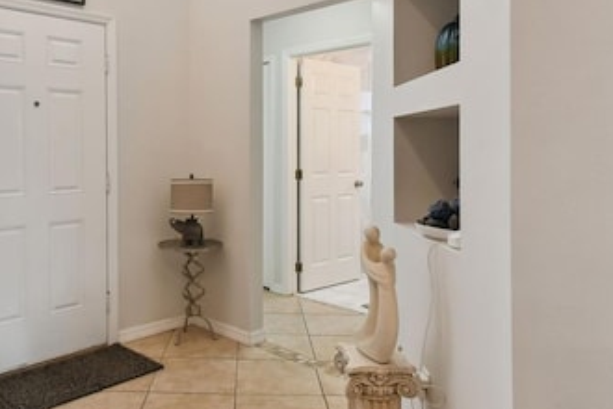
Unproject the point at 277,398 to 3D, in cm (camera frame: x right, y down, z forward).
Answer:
(-18, 101, 277)

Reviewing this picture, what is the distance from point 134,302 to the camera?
11.2 feet

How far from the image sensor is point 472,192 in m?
1.59

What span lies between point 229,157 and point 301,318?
1.48 meters

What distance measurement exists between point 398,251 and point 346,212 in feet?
9.25

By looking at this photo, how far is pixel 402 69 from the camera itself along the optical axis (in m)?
2.29

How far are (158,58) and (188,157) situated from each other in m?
0.76

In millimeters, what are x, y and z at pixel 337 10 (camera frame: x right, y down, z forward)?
(240, -1668, 4166)

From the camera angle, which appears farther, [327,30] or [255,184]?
[327,30]

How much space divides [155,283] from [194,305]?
13.5 inches

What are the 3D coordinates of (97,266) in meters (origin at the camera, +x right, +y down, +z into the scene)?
(-1.39, 0.40, 3.19)

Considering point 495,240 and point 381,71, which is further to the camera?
point 381,71

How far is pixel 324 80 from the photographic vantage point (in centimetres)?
477

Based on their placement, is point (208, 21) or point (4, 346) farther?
point (208, 21)

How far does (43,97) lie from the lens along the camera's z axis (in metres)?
2.78

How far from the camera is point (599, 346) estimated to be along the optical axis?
1.35 meters

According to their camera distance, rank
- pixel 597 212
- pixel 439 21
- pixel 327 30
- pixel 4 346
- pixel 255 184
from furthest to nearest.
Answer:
pixel 327 30, pixel 255 184, pixel 4 346, pixel 439 21, pixel 597 212

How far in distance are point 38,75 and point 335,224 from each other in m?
3.13

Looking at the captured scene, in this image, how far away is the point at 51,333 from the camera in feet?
9.78

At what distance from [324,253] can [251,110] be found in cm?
206

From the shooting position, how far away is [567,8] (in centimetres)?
127

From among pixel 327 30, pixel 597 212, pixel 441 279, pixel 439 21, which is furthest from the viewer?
pixel 327 30

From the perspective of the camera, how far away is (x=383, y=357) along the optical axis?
2.00m
